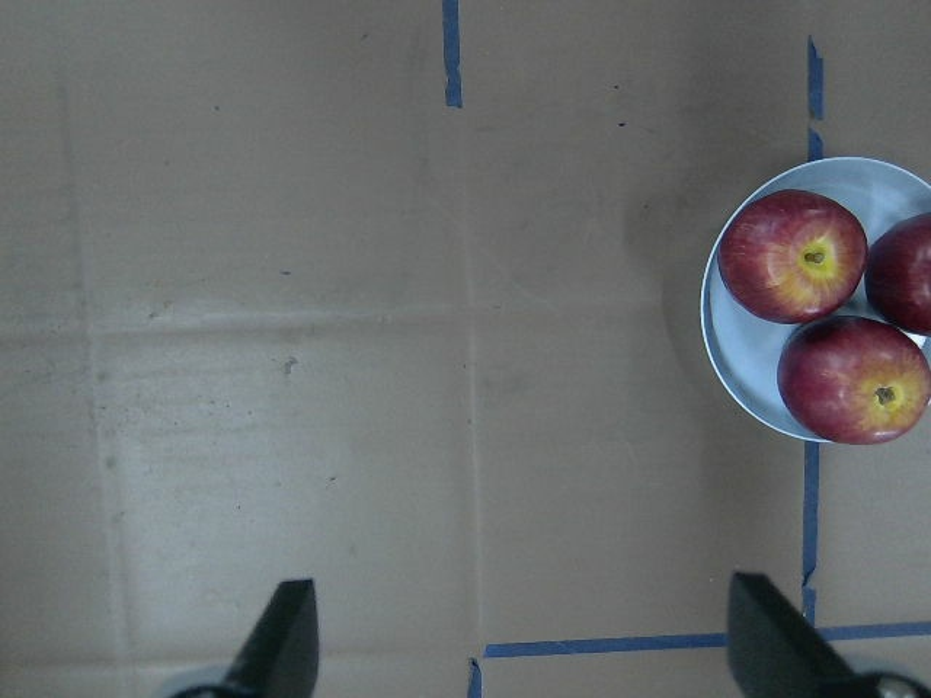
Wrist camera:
Horizontal alignment with the dark red apple at <899, 255> requires moving which way, left or right?
Options: right | left
-> right
fingertips to the dark red apple at <899, 255>, forward component along the tool axis only?
Options: 9.7 inches | 20.3 inches | 42.8 inches
-> 9.7 inches
how about the dark red apple at <899, 255>, up or down from the gripper's centerline in the gripper cam?
Options: down | up
-> up
